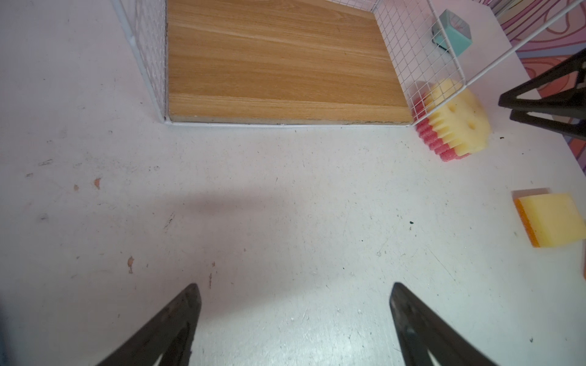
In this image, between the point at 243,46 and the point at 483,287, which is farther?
the point at 483,287

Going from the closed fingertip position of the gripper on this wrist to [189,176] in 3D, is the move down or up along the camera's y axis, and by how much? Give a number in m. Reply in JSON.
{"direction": "up", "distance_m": 0.054}

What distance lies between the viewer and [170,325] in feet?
0.239

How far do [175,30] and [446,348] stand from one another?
0.284m

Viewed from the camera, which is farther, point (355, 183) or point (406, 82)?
point (406, 82)

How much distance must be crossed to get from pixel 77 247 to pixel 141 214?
40 mm

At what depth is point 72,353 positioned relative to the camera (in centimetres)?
12.6

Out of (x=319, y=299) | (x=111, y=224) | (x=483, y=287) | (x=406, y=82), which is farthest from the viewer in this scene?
(x=406, y=82)

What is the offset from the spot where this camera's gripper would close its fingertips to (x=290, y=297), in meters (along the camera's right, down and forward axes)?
(-0.003, 0.043, 0.081)

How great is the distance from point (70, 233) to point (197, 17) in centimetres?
21.4

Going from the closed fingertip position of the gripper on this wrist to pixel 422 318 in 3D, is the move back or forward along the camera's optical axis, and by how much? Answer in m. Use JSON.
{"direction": "back", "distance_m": 0.022}

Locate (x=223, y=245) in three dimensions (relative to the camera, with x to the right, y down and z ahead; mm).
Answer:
(-59, 51, 171)

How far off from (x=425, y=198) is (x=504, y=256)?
0.139 m

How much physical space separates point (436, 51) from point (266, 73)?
1.178 ft

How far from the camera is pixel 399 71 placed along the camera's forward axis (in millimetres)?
327

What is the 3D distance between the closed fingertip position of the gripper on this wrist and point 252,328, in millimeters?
93

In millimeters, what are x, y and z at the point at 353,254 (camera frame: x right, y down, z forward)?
(58, 70, 205)

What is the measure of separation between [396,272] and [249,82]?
24.1cm

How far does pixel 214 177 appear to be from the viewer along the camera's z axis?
18.5cm

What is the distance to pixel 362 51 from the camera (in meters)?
0.289

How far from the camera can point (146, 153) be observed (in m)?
0.173

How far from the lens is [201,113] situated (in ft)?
0.604

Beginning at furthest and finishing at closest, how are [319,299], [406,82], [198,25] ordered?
[406,82]
[198,25]
[319,299]

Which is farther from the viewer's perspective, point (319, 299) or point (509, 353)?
point (509, 353)

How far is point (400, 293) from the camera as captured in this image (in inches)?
3.40

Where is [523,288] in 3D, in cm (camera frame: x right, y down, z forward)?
(29.9, 13.4, 26.8)

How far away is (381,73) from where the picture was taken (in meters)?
0.286
